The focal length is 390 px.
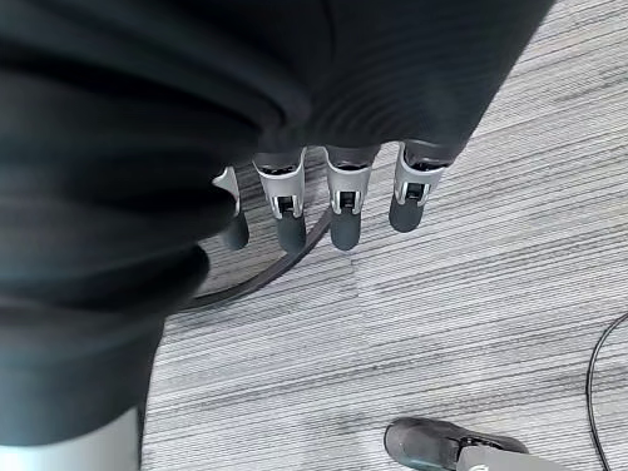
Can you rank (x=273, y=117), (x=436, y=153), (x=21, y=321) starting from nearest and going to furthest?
(x=21, y=321), (x=273, y=117), (x=436, y=153)

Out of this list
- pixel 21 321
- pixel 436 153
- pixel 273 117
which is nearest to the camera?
pixel 21 321

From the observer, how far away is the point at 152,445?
0.625m

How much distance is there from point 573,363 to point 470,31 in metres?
0.598

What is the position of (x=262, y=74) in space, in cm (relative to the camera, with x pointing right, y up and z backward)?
(-0.8, 2.5, -6.3)

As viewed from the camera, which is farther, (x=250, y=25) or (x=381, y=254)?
(x=381, y=254)

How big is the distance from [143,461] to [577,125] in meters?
0.844

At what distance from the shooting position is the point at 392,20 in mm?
61

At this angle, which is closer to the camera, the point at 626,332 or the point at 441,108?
the point at 441,108

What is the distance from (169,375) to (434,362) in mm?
421

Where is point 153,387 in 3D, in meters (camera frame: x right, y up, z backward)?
(-0.263, -0.251, -0.646)

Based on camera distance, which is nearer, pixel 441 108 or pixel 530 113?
pixel 441 108

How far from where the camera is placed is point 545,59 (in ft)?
2.071

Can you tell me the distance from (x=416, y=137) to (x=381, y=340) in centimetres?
51.0

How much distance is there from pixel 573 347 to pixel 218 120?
61.6cm

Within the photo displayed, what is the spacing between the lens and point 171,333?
2.183 feet

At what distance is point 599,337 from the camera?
525 mm

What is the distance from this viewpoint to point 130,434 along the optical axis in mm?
74

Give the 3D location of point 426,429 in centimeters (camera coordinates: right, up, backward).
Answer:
(12.9, -22.1, -44.2)

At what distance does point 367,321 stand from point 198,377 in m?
0.288

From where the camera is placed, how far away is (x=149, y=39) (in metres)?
0.048

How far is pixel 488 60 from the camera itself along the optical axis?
75 mm

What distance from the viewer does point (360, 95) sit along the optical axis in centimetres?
8.2
